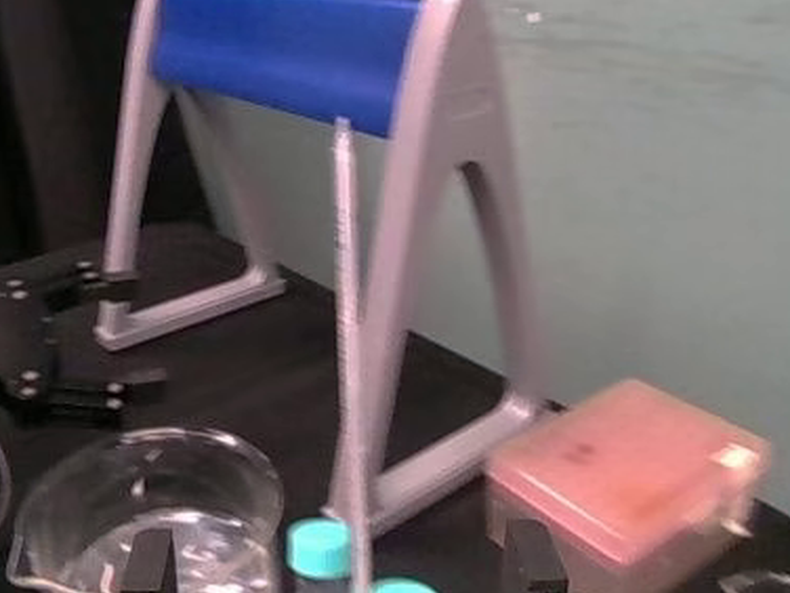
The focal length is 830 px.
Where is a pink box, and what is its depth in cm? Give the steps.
Location: (641, 480)
Opposite edges: (508, 443), (730, 544)
Span in the image = √((730 − 508)² + (544 − 443)²) = 244 px
True span ≈ 12.0 cm
Distance = focal length × true span / span in the image = 830 × 12.0 / 244 = 40.8 cm
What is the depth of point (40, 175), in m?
1.00
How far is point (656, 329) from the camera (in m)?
0.78
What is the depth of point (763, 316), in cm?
68.8
